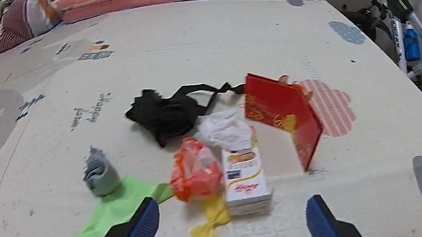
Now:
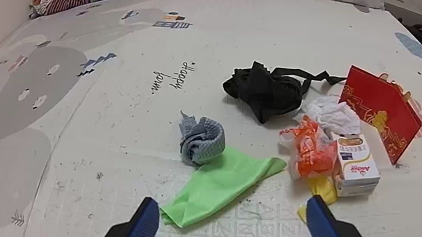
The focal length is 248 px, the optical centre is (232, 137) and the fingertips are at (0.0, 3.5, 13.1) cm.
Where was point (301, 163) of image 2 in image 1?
[174, 190]
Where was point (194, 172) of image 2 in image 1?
[100, 203]
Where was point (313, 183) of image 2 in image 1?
[204, 205]
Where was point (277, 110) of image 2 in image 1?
[171, 133]
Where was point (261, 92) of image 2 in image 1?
[151, 119]
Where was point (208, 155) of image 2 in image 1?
[104, 187]
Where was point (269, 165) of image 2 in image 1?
[159, 191]
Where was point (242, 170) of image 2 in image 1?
[138, 197]
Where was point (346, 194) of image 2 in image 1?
[238, 214]
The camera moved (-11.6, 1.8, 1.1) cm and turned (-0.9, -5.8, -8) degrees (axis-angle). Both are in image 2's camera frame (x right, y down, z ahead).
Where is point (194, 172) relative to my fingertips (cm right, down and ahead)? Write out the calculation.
In image 1: (100, 203)
Lens distortion: too large to triangulate
Depth by eye ≈ 30.7 cm
Right of the camera ≈ -4.7 cm
Down from the camera ≈ 4.5 cm
Offset = (right, down, depth) - fingertips = (-4.7, 4.5, 30.7) - (0.0, 3.5, 13.1) = (-4.7, 1.0, 17.6) cm
If I closed now, would that point be between the fingertips? no
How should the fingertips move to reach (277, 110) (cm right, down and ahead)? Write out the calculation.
In image 1: (171, 133)
Lens distortion: small
Corrected for the turn = (171, 133) rotated by (0.9, 5.8, 8) degrees = (198, 123)
Parallax in x = 198 - 277 = -79 px
Pixels from centre = 198 - 232 = -34 px
Depth = (focal length × move right - pixels from centre × move ahead) / parallax = (248 × (-11.6) - (-34) × 1.1) / (-79) = (-2876.8 - (-37.4)) / (-79) = -2839.4 / (-79) = 35.9 cm
Right of the camera = (x - centre x) × depth / focal length = (277 - 232) × 35.9 / 248 = 6.5 cm
Down from the camera = (y - centre y) × depth / focal length = (110 - 137) × 35.9 / 248 = -3.9 cm
Offset = (right, down, depth) - fingertips = (6.5, -3.9, 35.9) - (0.0, 3.5, 13.1) = (6.5, -7.4, 22.8) cm
If I closed now, would that point be between the fingertips? no
